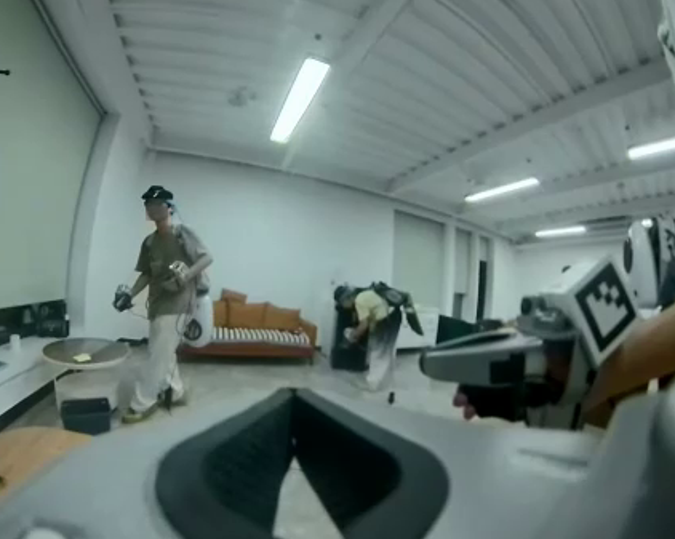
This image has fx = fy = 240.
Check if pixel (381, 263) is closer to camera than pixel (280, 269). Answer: No.
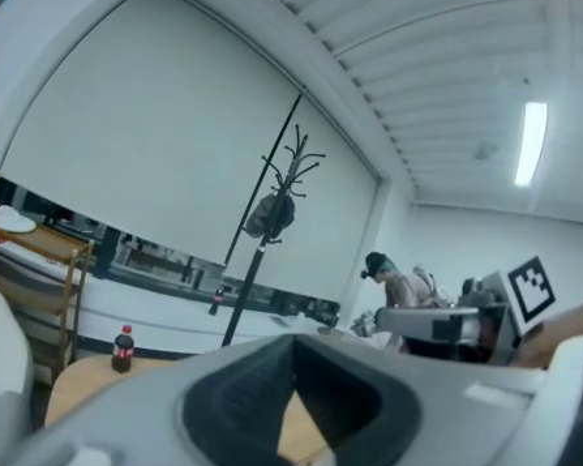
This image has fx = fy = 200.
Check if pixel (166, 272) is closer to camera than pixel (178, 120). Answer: No.
